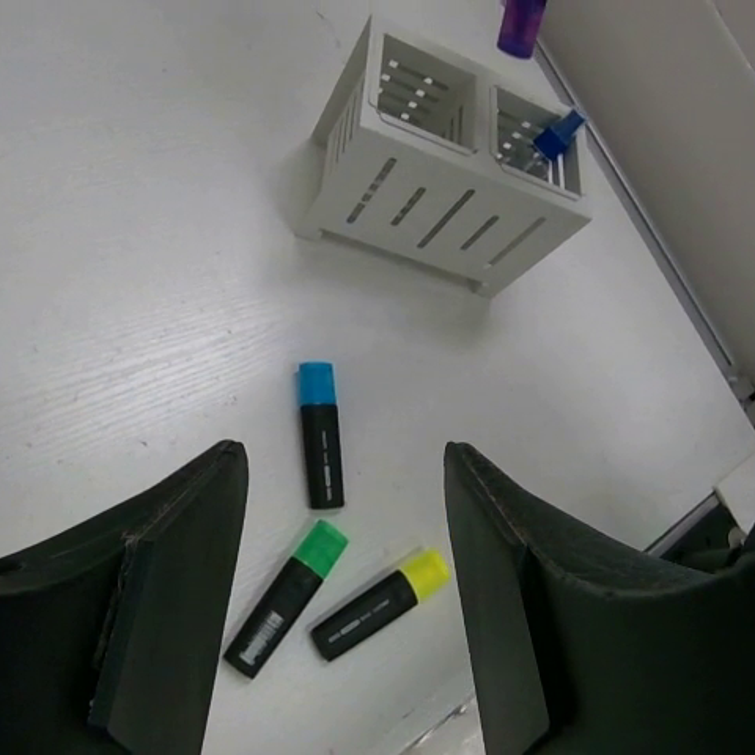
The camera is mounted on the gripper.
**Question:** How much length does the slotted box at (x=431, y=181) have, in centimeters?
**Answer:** 22

